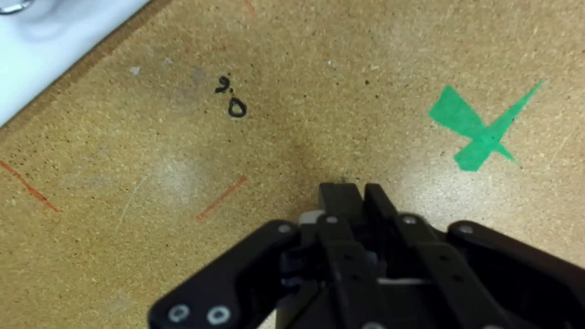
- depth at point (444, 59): 0.224 meters.
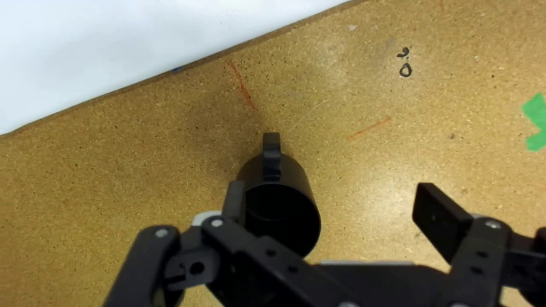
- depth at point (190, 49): 0.323 meters.
